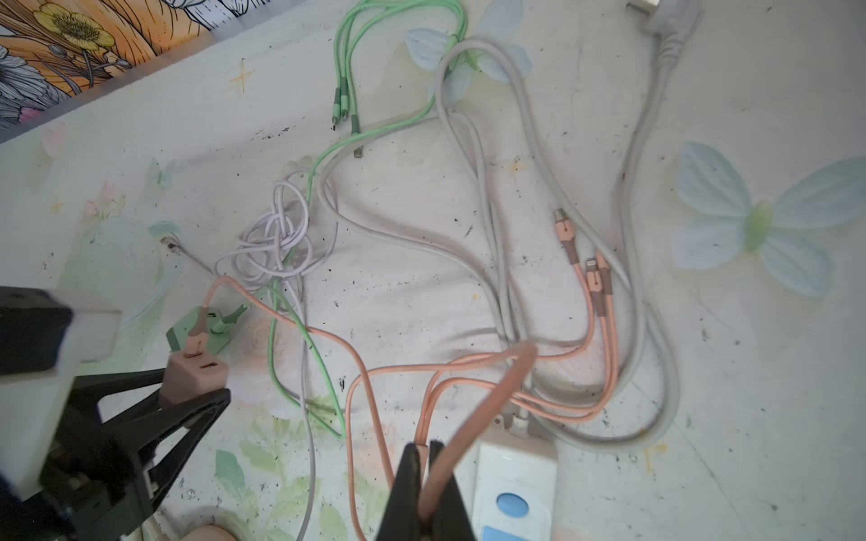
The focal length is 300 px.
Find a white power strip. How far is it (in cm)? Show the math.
Position in the image: (515, 481)
Edge pixels: (476, 477), (555, 485)
Size in the image = √((555 - 476)² + (485 - 477)²) = 79 px
True size ≈ 5.0 cm
Depth = focal length × true size / size in the image = 300 × 5.0 / 79 = 19.0 cm
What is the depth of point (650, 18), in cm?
21.0
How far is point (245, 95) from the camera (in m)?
0.331
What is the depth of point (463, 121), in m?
0.234
